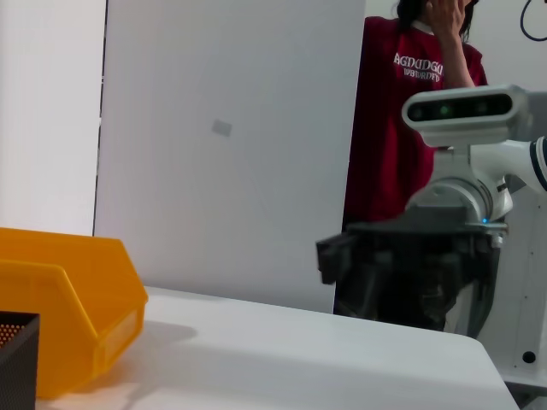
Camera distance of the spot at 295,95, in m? Depth: 0.811 m.
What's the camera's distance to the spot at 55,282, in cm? It's about 42.0 cm away.
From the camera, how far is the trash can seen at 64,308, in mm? 425 mm or so.
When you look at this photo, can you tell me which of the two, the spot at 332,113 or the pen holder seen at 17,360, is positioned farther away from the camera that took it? The spot at 332,113 lies farther out.
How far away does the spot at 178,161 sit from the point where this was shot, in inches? 33.1 in or so.
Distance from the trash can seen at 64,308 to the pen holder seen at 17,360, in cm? About 12.0 cm, straight-line.
